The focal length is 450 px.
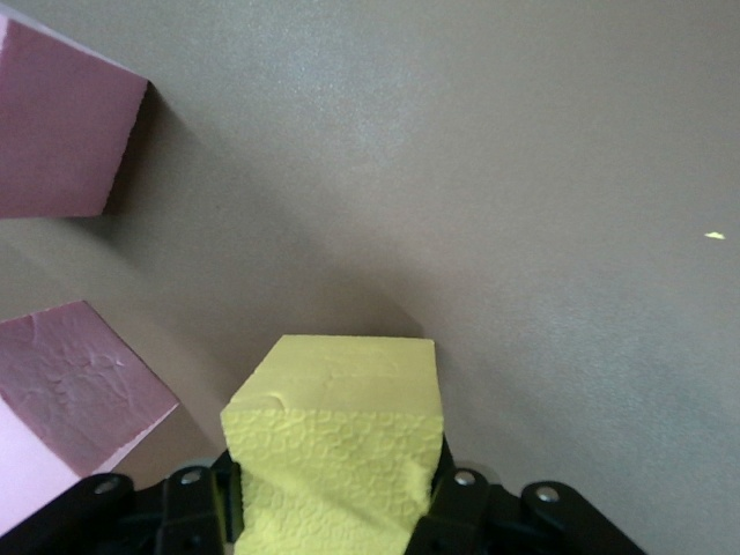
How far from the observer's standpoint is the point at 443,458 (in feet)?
0.422

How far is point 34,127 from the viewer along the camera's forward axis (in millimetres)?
137

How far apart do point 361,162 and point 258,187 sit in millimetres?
42

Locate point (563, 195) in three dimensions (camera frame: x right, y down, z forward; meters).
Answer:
(0.071, -0.032, 0.167)

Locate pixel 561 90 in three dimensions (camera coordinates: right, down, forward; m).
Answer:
(0.067, -0.069, 0.160)

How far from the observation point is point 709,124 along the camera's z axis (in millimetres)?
157

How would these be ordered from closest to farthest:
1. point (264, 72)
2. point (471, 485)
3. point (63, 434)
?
point (471, 485)
point (63, 434)
point (264, 72)

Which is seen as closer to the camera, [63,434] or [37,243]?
[63,434]

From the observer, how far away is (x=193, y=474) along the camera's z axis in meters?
0.114

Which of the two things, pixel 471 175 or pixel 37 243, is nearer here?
pixel 471 175

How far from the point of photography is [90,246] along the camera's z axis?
0.624 ft

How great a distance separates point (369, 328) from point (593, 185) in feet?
0.332

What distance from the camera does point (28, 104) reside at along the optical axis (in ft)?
0.434

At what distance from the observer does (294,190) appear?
0.579 feet

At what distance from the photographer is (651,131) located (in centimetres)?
15.9

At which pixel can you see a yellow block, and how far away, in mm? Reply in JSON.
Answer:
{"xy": [341, 444], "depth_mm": 120}

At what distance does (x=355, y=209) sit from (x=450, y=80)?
5.9 centimetres

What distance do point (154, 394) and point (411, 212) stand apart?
13.2 centimetres
